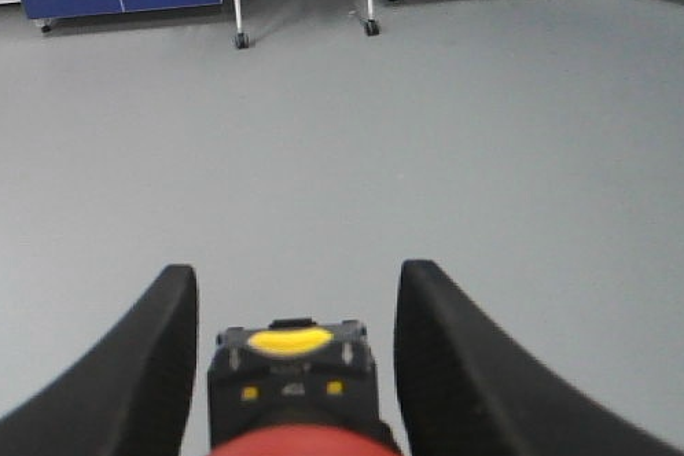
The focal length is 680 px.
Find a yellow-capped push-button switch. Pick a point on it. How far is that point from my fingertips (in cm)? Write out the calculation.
Where the fingertips would meet: pixel (301, 308), depth ≈ 12.0 cm
Yellow-capped push-button switch: pixel (271, 341), depth ≈ 11.8 cm
Ahead = object depth - fingertip depth = 11.8 - 12.0 = -0.2 cm
Right of the fingertips ≈ -0.5 cm
Down from the fingertips ≈ 0.5 cm
Total distance = √(ahead² + right² + down²) = √((-0.2)² + (-0.5)² + 0.5²) = 0.7 cm
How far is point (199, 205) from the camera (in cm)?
178.8
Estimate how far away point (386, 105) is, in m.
2.09
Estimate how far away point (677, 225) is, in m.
1.48
